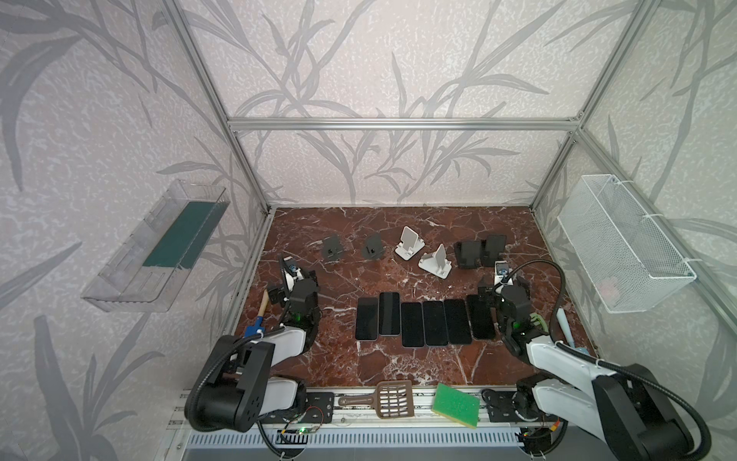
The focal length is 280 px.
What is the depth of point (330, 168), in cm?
114.2
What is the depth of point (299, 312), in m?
0.69
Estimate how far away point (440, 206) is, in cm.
126.6
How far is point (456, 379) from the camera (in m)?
0.81
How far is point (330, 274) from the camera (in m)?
1.03
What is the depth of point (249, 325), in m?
0.91
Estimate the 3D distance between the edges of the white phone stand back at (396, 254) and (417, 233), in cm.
12.6
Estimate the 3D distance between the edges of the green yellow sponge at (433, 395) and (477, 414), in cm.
12.1
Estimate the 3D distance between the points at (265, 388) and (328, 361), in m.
0.40
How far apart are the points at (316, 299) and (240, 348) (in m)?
0.24
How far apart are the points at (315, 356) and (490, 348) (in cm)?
53.0
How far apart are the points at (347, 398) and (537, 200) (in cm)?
107.9
